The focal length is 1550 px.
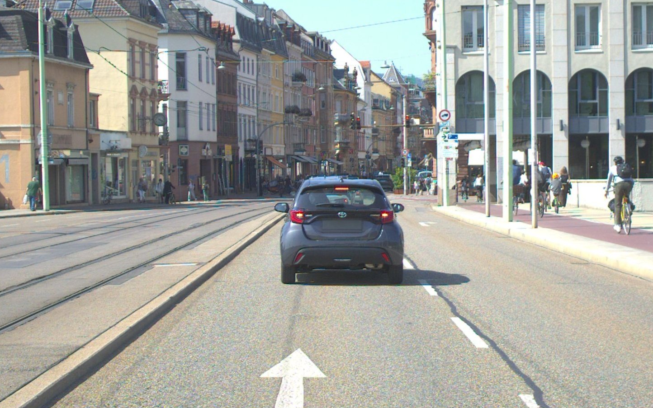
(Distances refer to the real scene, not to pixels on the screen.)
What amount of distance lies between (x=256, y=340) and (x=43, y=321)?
2.34 m

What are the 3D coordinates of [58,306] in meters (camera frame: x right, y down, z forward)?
(-3.03, 1.15, 17.52)

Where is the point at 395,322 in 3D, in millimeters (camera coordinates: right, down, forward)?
(727, 1239, 16210)

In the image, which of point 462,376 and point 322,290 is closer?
point 462,376

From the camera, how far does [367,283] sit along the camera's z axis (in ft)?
72.3

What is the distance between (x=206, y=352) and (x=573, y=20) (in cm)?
6694

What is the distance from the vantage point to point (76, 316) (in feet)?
52.2

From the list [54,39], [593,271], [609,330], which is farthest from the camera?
[54,39]

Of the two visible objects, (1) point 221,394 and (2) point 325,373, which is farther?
(2) point 325,373

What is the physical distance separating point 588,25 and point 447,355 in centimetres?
6698

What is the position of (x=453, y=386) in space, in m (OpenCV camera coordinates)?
(0.92, 1.32, 11.25)

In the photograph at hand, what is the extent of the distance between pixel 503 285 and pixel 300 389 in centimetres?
1089

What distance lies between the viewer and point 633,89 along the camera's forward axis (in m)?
78.1

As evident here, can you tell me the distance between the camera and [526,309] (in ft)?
58.8

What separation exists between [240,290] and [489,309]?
4048 millimetres

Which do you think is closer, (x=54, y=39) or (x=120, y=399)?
(x=120, y=399)

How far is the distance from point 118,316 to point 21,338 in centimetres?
217

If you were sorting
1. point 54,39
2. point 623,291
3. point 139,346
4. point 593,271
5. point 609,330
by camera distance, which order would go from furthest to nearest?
point 54,39 → point 593,271 → point 623,291 → point 609,330 → point 139,346

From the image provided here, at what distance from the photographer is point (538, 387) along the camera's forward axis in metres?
11.4

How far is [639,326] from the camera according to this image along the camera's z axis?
16.0 m

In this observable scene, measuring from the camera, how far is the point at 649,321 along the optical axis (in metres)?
16.5

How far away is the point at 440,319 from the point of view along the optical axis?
54.3 feet

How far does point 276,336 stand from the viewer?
14.8 meters
